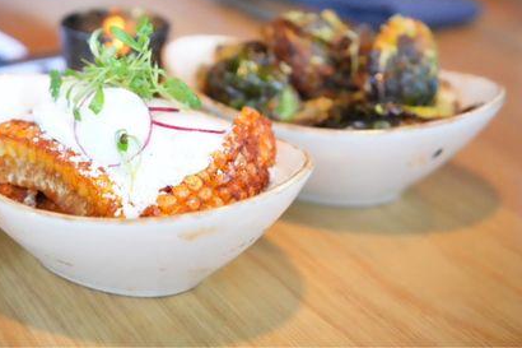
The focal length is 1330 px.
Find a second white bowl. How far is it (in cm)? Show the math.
Pixel: (359, 149)
Edges: (166, 68), (451, 154)
Apparent size = sqrt((451 - 166)^2 + (154 - 68)^2) = 298 px
Actual size: about 14.2 cm
Depth = focal length * actual size / apparent size = 1330 * 14.2 / 298 = 63.4 cm
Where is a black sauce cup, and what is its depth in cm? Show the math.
Pixel: (93, 22)
Edges: (61, 37), (169, 24)
Apparent size = sqrt((169 - 61)^2 + (37 - 24)^2) = 109 px
Actual size: about 5.9 cm
Depth = focal length * actual size / apparent size = 1330 * 5.9 / 109 = 72.0 cm
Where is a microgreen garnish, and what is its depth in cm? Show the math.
Pixel: (121, 73)
Edges: (50, 75), (185, 83)
Apparent size = sqrt((185 - 50)^2 + (83 - 75)^2) = 135 px
Actual size: about 5.9 cm
Depth = focal length * actual size / apparent size = 1330 * 5.9 / 135 = 58.1 cm
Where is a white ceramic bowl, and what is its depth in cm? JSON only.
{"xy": [103, 237], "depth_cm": 52.9}
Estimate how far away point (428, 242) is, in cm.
63.7
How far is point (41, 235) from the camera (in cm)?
53.9
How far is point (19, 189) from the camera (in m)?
0.576
